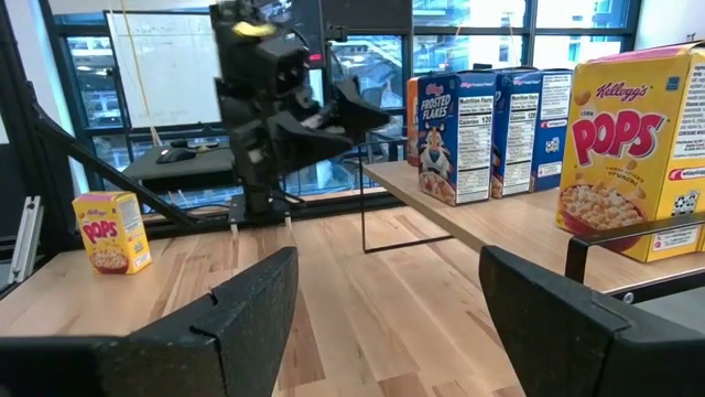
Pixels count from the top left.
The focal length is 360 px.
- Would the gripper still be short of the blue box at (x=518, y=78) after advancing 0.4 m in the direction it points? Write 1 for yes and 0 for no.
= 0
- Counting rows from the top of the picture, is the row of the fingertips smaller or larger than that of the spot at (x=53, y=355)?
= smaller
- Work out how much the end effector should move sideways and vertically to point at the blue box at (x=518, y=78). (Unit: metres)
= 0.135 to the right / 0.044 up
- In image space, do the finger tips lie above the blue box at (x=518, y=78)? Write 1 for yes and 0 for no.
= 0
